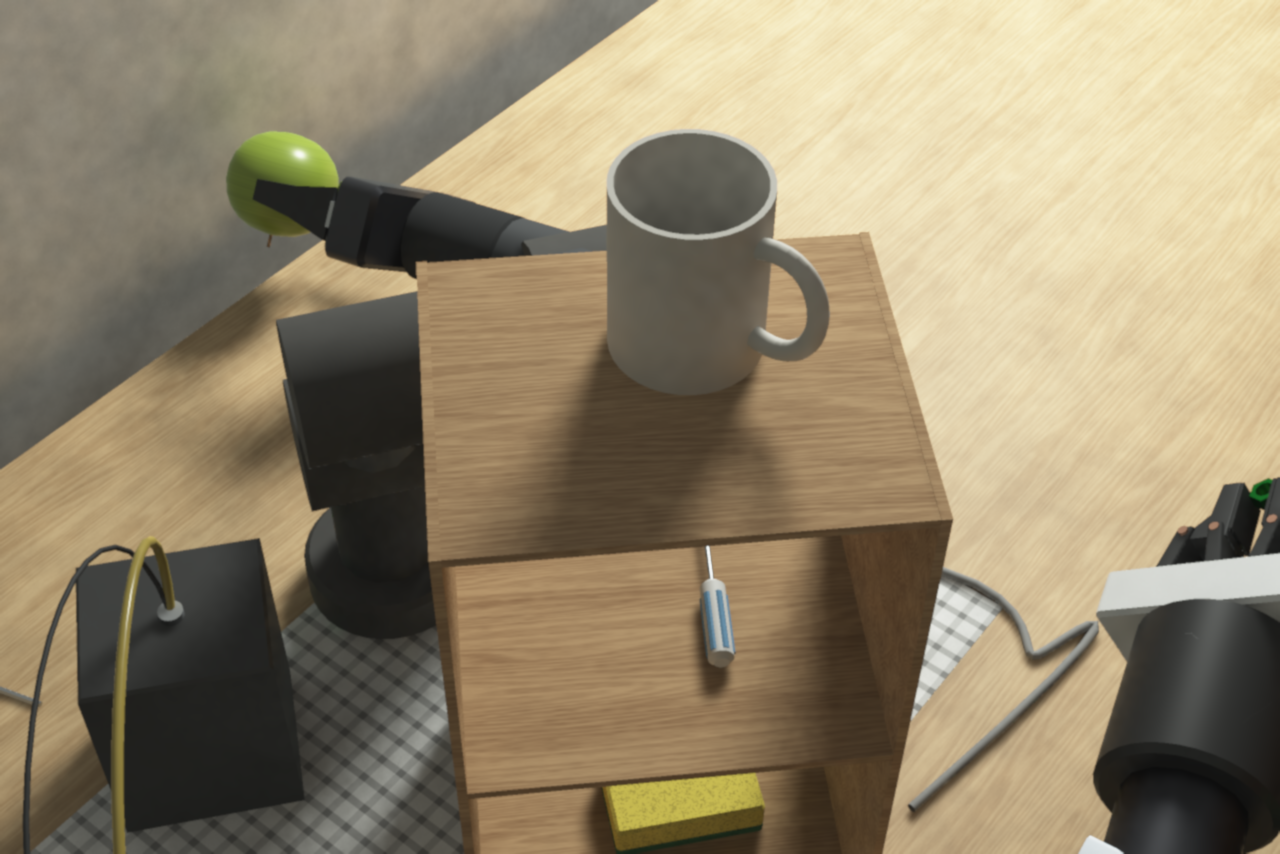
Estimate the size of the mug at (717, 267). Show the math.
True size ≈ 11.6 cm
Opposite edges: (716, 132), (719, 390)
Apparent size = √((719 - 716)² + (390 - 132)²) = 258 px
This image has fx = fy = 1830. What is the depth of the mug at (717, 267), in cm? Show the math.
Depth = focal length · true size / apparent size = 1830 · 11.6 / 258 = 82.3 cm
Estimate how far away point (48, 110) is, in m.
1.256
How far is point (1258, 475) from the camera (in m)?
1.310
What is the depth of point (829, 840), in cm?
110.1
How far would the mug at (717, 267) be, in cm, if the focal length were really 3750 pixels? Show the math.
Depth = focal length · true size / apparent size = 3750 · 11.6 / 258 = 168.6 cm
